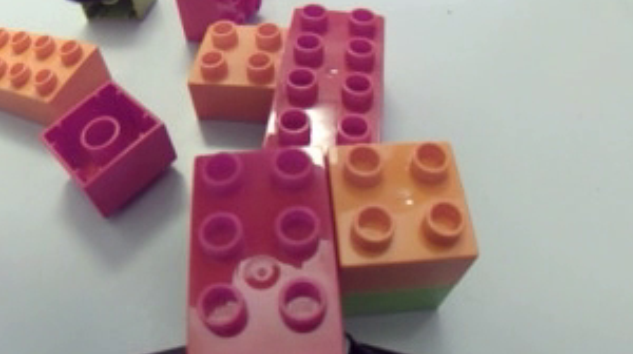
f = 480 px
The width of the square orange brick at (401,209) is 2.9 cm.
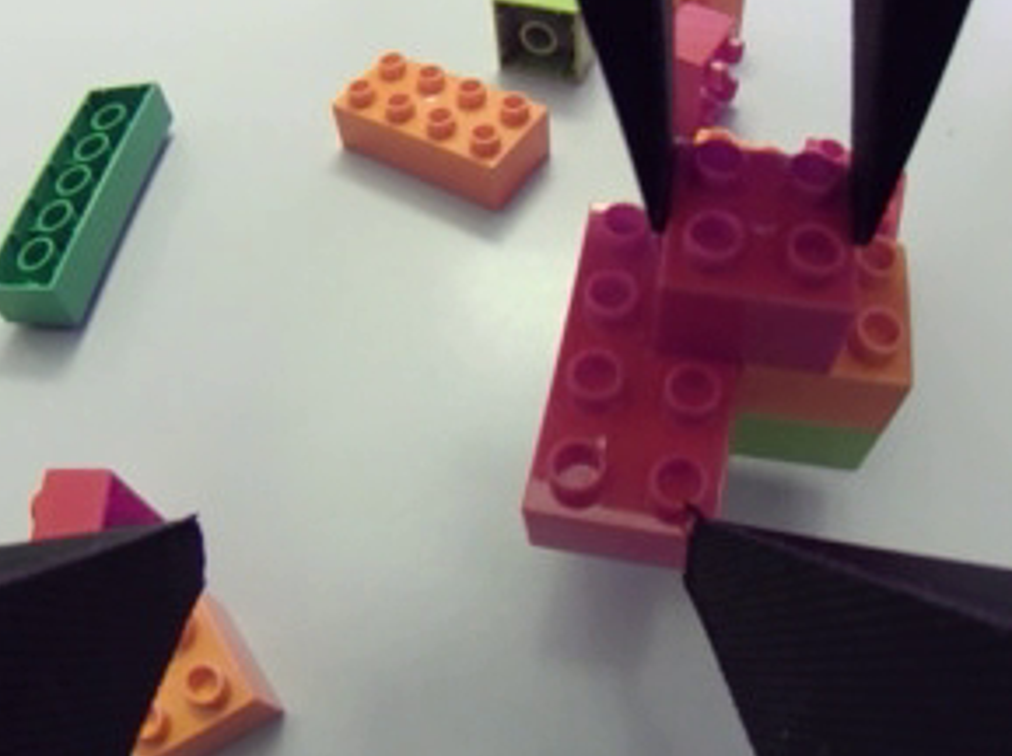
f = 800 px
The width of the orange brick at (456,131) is 3.3 cm.
